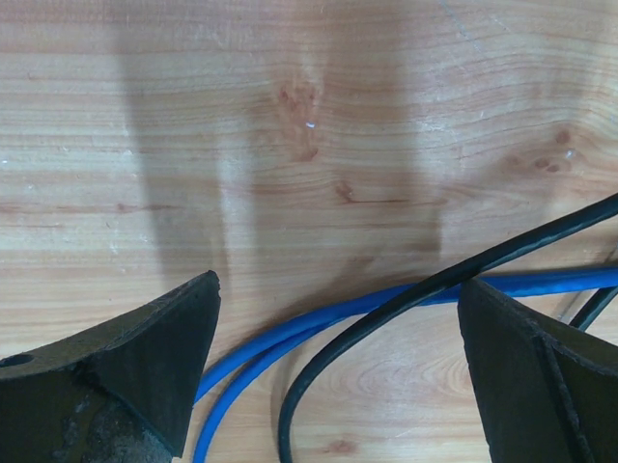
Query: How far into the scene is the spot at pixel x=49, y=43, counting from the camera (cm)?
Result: 12.3 cm
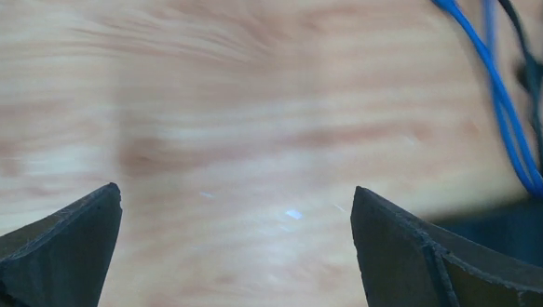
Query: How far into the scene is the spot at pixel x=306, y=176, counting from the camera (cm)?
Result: 31.7 cm
